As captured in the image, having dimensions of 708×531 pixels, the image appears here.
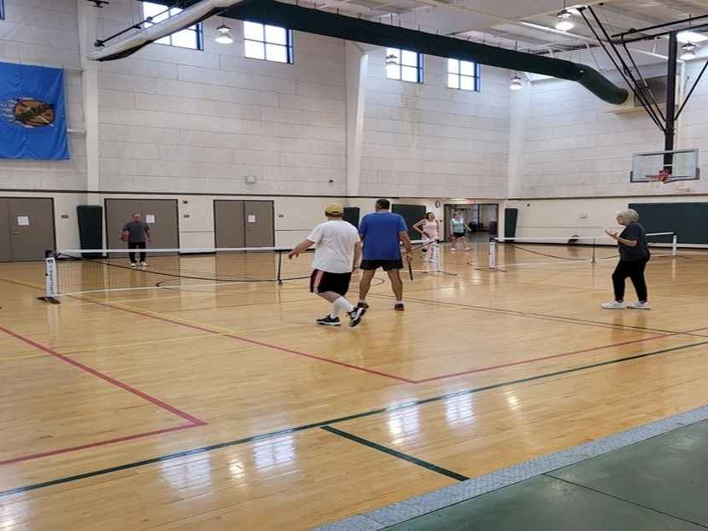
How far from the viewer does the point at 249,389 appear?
552 cm

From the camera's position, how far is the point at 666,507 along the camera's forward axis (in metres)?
2.94

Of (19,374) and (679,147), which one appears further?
(679,147)

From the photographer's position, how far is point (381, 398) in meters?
5.13

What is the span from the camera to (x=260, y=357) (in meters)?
6.83

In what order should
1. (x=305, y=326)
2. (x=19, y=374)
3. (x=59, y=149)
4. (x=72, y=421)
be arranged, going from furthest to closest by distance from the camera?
(x=59, y=149)
(x=305, y=326)
(x=19, y=374)
(x=72, y=421)

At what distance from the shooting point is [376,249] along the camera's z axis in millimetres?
9587

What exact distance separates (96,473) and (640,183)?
2834 centimetres

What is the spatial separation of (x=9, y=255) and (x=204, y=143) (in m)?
7.54

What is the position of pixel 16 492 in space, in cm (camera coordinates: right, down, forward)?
(-168, 114, 350)

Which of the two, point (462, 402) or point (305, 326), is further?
point (305, 326)

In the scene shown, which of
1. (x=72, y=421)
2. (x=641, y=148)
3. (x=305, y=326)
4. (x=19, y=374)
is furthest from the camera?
(x=641, y=148)

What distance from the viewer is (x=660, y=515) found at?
287 centimetres

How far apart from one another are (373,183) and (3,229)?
13724mm

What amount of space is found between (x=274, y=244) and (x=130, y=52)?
10761 millimetres

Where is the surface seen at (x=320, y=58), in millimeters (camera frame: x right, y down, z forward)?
(-1339, -8321, 27197)

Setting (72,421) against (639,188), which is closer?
(72,421)

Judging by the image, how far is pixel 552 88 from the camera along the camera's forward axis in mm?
30958

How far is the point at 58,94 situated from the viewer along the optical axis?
22554 millimetres

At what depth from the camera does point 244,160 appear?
86.2 feet

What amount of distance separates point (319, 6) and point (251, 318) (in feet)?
56.0

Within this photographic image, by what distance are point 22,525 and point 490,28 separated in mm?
26000

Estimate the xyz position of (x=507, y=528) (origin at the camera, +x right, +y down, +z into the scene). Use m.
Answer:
(0.66, 1.12, 2.83)
